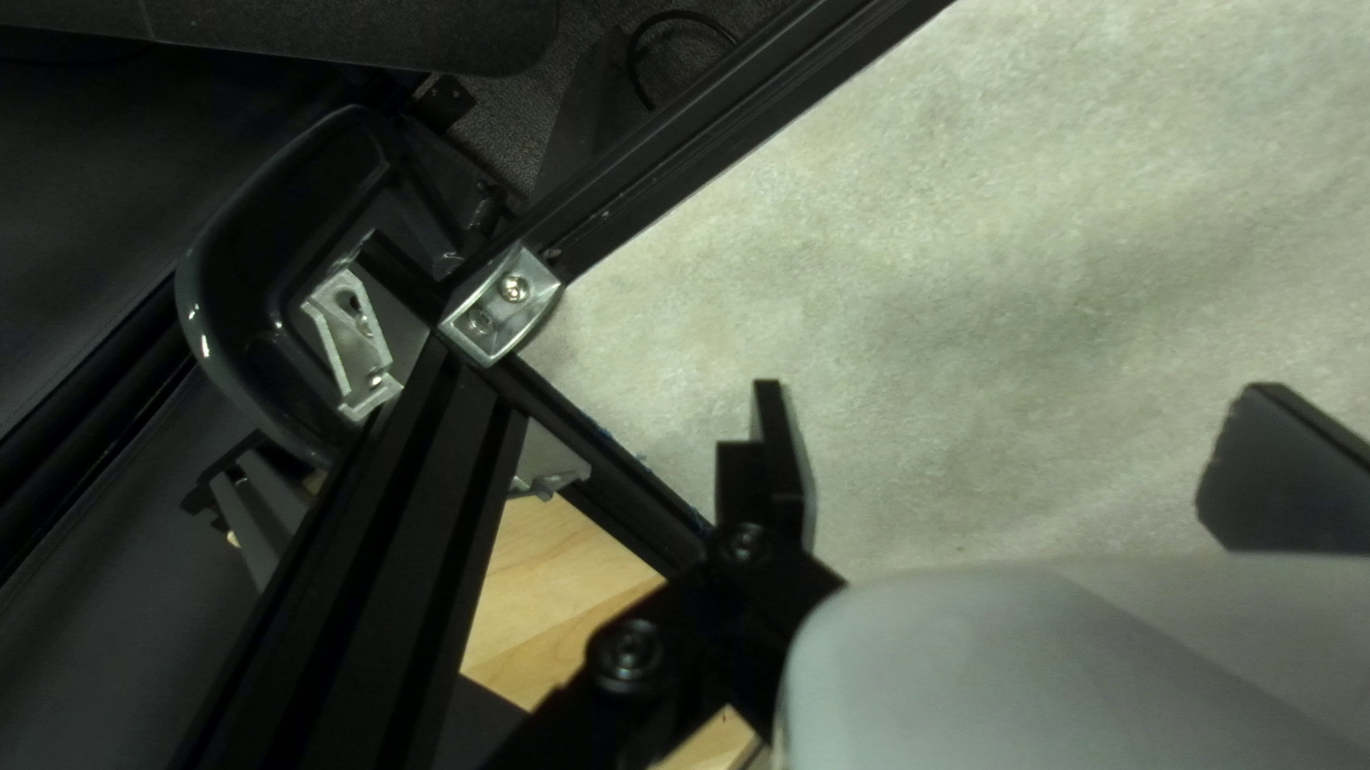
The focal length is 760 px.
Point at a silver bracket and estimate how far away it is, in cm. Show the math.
Location: (501, 303)
Opposite edges: (458, 344), (542, 264)
Size in the image = √((542 − 458)² + (344 − 264)²) = 116 px
True size ≈ 3.4 cm
Depth = focal length × true size / size in the image = 760 × 3.4 / 116 = 22.3 cm
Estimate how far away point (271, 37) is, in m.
0.35
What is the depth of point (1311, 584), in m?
0.08
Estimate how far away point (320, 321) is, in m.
0.21
